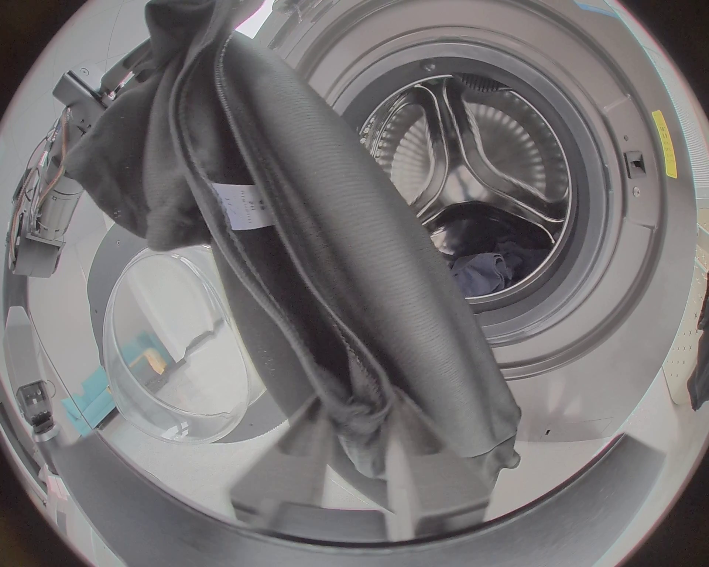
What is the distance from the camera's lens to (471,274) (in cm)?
29.1

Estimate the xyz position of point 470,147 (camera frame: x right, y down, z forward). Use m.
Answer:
(0.234, -0.274, 0.300)

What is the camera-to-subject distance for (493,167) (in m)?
0.30

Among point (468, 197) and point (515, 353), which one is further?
point (468, 197)

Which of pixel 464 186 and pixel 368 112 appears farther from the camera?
pixel 464 186

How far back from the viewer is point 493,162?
0.29 metres

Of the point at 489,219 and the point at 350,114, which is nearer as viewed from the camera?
the point at 350,114

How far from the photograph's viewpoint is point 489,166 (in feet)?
0.98

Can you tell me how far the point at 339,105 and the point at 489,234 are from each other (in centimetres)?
40.8

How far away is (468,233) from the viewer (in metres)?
0.42

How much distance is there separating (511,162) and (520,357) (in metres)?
0.36

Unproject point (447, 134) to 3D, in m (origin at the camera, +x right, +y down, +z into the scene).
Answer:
(0.192, -0.308, 0.313)

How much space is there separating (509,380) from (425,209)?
394 millimetres

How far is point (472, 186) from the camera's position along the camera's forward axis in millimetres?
344

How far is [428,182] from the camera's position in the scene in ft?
1.29

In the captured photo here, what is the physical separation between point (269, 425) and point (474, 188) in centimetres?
61.3

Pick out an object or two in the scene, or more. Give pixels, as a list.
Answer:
- garment [355,296]

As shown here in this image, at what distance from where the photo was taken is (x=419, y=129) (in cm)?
34.5
